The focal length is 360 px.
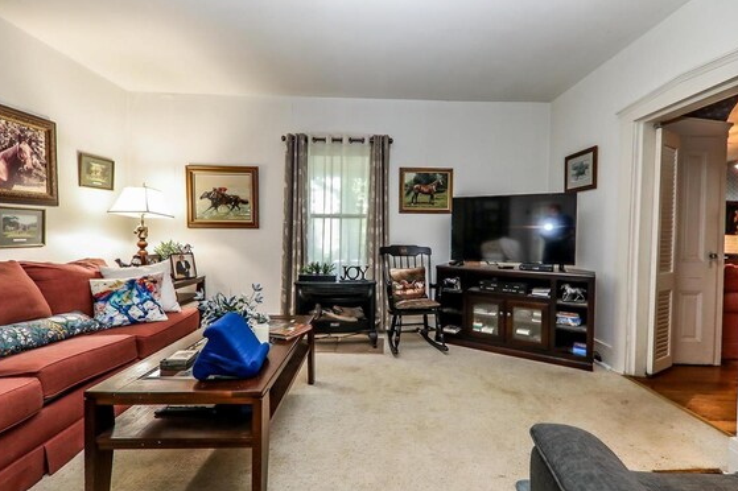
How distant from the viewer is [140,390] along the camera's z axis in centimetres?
146

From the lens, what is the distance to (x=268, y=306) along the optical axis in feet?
13.8

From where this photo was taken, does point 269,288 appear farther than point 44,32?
Yes

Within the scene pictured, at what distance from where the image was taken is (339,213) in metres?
4.18

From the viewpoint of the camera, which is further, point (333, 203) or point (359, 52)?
point (333, 203)

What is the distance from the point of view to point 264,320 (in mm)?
2130

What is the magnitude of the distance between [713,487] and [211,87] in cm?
461

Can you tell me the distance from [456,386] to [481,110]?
10.3 feet

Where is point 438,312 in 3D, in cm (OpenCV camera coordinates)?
(73, 69, 364)

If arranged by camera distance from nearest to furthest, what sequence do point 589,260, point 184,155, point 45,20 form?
point 45,20 → point 589,260 → point 184,155

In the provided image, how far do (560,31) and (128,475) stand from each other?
3846mm

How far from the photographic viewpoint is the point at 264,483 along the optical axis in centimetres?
150

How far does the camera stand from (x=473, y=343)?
3.58m

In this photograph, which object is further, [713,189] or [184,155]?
[184,155]

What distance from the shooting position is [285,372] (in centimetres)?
224

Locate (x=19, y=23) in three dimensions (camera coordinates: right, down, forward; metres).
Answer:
(-2.58, -1.64, 2.78)

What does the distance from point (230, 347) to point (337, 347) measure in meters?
2.22

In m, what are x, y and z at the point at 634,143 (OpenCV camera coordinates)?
(2.16, -0.83, 2.80)

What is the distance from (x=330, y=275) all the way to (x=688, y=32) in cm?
342

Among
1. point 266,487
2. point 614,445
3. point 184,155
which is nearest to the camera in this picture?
point 266,487

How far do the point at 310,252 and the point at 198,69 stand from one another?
212 cm

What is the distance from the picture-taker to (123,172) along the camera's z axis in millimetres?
4035

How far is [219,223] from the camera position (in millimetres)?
4155
